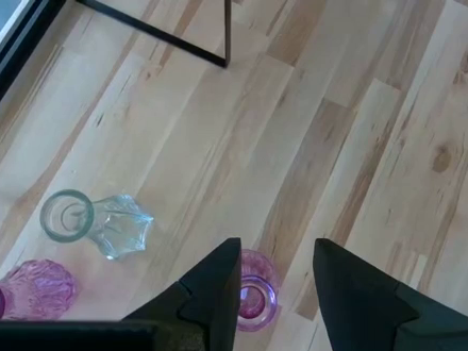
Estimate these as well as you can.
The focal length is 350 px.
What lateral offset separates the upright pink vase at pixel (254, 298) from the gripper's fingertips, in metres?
0.008 to the left
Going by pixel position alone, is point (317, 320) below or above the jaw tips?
Below
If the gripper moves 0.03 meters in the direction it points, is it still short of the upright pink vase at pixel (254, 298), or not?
Yes
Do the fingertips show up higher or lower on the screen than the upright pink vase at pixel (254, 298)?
Higher
